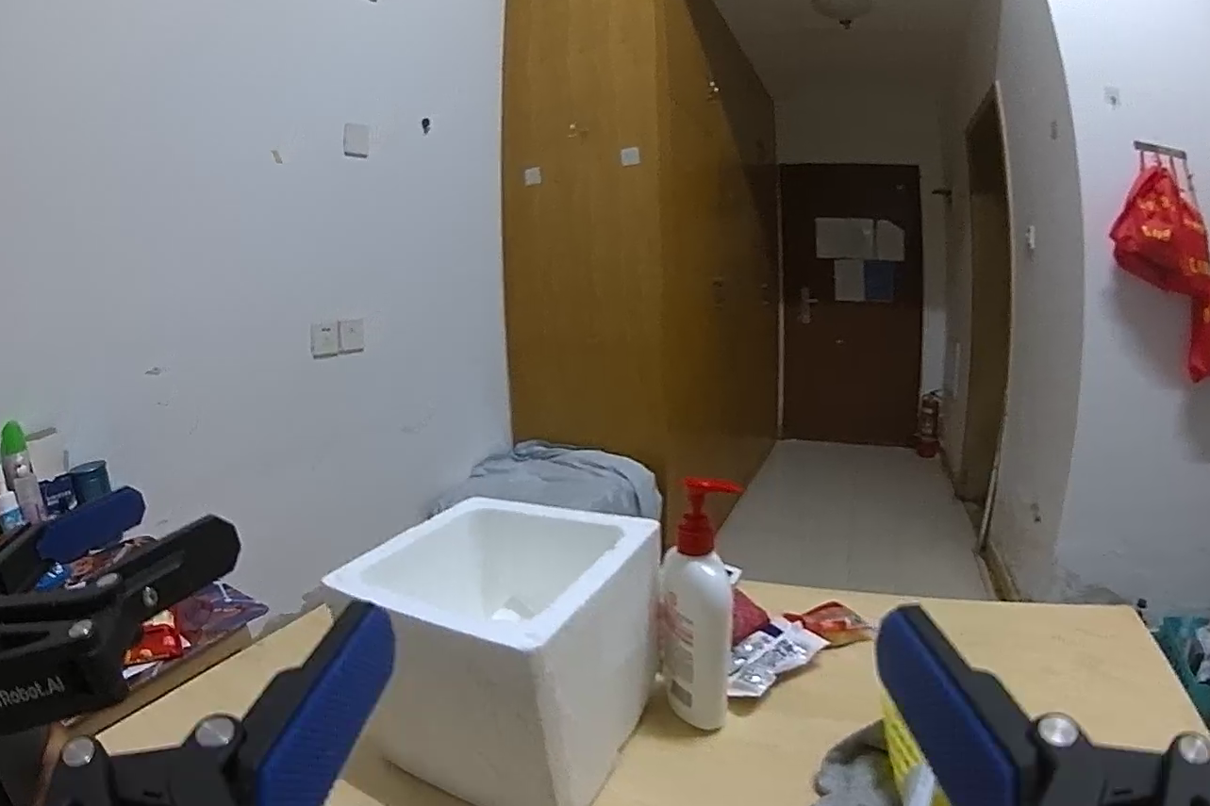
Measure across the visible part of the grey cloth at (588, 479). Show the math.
Physical size ≈ 60.4 cm
Edge pixels: (470, 476), (654, 481)
Apparent size = √((654 − 470)² + (481 − 476)²) = 184 px
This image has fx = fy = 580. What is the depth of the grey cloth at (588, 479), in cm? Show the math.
Distance = focal length × physical size ÷ apparent size = 580 × 60.4 ÷ 184 = 190.4 cm
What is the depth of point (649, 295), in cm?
177.1
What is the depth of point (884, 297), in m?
3.762
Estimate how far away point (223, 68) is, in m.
0.830
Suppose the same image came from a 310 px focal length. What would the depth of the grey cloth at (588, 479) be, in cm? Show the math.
Distance = focal length × physical size ÷ apparent size = 310 × 60.4 ÷ 184 = 101.8 cm
